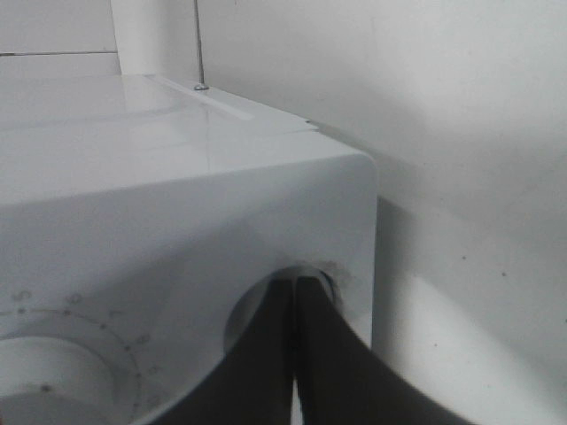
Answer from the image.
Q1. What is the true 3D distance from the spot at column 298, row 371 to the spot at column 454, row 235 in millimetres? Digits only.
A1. 55

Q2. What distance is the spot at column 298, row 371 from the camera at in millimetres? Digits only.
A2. 90

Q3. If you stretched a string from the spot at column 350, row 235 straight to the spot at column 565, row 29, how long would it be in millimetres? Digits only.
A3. 64

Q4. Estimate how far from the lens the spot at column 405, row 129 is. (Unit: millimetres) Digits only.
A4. 130

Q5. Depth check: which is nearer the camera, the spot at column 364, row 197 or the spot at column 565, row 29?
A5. spot at column 565, row 29

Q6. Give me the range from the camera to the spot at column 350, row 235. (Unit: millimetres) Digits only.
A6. 118

